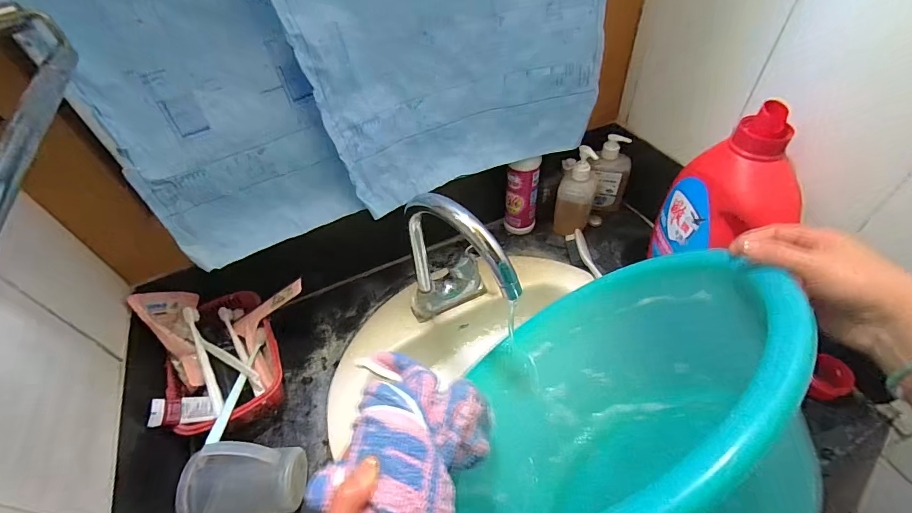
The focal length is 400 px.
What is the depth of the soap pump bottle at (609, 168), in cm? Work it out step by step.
Edges: (612, 133), (611, 211)
Physical size parallel to the image plane ≈ 15.8 cm
Size in the image = √((612 − 611)² + (211 − 133)²) = 78 px
Depth = focal length × physical size ÷ size in the image = 400 × 15.8 ÷ 78 = 81.0 cm
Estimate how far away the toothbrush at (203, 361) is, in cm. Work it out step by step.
Edges: (188, 306), (220, 411)
Physical size parallel to the image plane ≈ 15.8 cm
Size in the image = √((220 − 188)² + (411 − 306)²) = 110 px
Depth = focal length × physical size ÷ size in the image = 400 × 15.8 ÷ 110 = 57.5 cm
